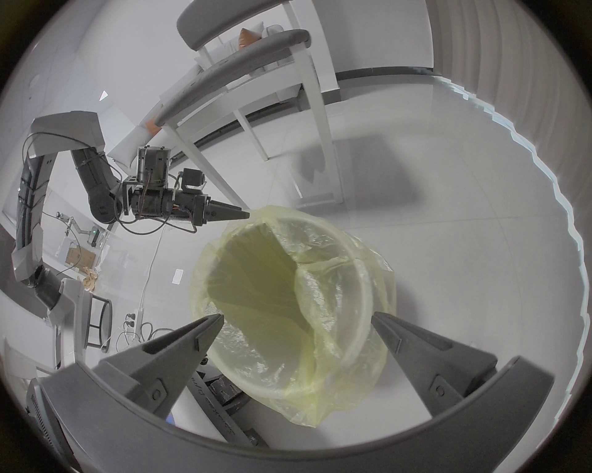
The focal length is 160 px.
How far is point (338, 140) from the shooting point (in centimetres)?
65.3

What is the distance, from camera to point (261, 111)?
1.196 meters

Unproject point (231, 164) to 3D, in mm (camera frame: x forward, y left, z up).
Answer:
(902, 404, 450)

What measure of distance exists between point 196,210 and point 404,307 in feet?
1.486

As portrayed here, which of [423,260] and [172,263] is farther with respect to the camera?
[172,263]

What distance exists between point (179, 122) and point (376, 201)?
558mm

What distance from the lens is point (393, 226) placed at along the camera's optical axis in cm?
39.4

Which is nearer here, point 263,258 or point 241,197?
point 263,258

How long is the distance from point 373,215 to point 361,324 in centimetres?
37.4

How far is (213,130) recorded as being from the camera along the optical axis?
1097mm

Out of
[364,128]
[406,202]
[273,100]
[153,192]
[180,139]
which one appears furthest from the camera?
[273,100]

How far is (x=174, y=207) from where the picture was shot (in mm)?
218

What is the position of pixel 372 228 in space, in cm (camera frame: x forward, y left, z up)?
(41.3, -21.1, 2.4)

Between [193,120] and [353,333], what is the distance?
0.458 metres

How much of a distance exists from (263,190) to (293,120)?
663mm

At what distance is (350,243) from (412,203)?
1.245ft

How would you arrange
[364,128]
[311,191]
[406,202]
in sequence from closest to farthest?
[406,202], [311,191], [364,128]

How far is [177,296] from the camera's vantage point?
55.4cm

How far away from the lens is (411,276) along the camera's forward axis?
1.057 ft

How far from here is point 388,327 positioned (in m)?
0.072

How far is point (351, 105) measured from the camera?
80.5 cm

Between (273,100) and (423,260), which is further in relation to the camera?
(273,100)

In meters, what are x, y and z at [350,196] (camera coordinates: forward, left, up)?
(0.486, -0.174, 0.128)
